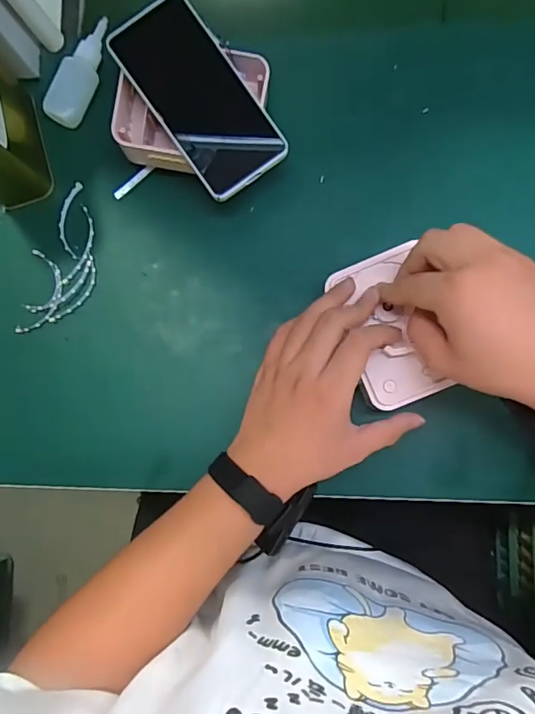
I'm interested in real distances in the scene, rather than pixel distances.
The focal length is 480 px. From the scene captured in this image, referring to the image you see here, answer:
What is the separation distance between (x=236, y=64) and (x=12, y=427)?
0.395 meters

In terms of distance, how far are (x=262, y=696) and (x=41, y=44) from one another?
58.5 centimetres

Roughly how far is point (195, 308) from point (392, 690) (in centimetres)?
34.4

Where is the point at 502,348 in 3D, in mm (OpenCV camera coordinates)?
(151, -5, 310)

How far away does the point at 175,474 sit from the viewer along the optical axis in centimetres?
46.7

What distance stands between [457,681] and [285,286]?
13.98 inches

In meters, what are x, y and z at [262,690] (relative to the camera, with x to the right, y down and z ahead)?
(-0.002, 0.189, 0.265)

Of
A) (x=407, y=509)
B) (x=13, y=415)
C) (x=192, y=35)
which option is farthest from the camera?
(x=407, y=509)

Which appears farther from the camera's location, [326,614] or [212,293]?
[212,293]

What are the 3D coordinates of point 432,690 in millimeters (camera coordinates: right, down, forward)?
(104, 210, 294)

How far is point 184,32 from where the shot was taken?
42.4 cm

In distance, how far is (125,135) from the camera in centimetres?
44.5

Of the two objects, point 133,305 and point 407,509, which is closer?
point 133,305

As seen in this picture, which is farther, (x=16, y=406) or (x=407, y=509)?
(x=407, y=509)

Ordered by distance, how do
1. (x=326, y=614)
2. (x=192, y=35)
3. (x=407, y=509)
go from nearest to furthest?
(x=326, y=614), (x=192, y=35), (x=407, y=509)

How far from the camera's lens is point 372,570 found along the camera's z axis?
450mm

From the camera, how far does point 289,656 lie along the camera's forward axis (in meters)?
0.297

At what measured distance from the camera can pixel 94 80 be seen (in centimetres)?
48.4

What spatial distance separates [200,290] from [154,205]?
9.5cm

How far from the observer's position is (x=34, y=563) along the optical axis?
118.5 cm

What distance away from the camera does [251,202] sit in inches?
18.54

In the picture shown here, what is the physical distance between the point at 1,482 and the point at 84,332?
6.62 inches

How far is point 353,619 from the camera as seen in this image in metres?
0.358
